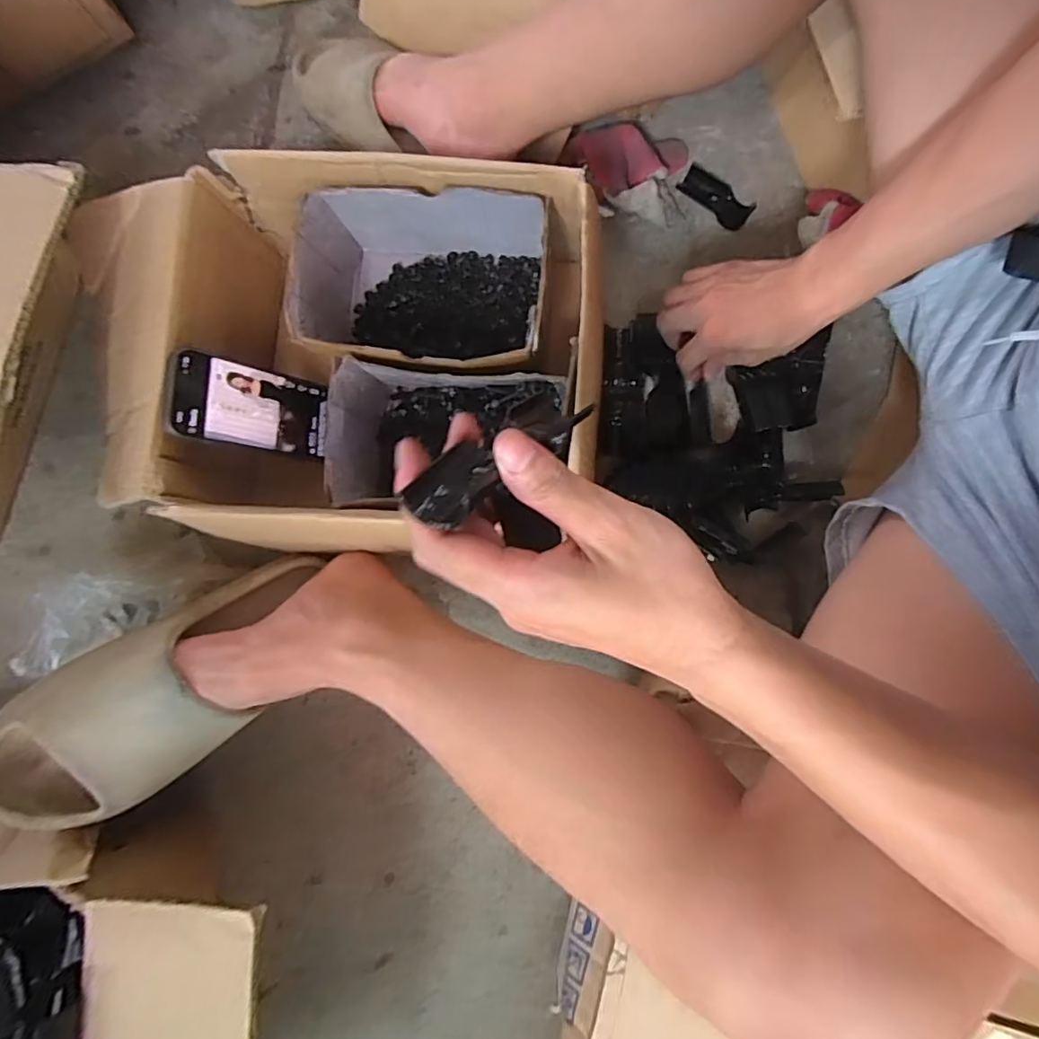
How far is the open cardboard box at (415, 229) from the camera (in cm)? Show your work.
Edges: (290, 254), (544, 254)
Physical span parallel to the image plane ≈ 23.0 cm
Span in pixels = 544 - 290 = 254 px
Focal length ≈ 580 px
Distance from the camera = focal length * physical span / span in pixels = 580 * 23.0 / 254 = 52.5 cm
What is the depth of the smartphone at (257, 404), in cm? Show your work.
Edges: (169, 390), (325, 417)
Physical span parallel to the image plane ≈ 13.3 cm
Span in pixels = sqrt((325 - 169)^2 + (417 - 390)^2) = 158 px
Distance from the camera = focal length * physical span / span in pixels = 580 * 13.3 / 158 = 48.8 cm
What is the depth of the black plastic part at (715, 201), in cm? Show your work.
Edges: (686, 172), (747, 222)
Physical span parallel to the image plane ≈ 8.3 cm
Span in pixels = sqrt((747 - 686)^2 + (222 - 172)^2) = 79 px
Distance from the camera = focal length * physical span / span in pixels = 580 * 8.3 / 79 = 60.9 cm
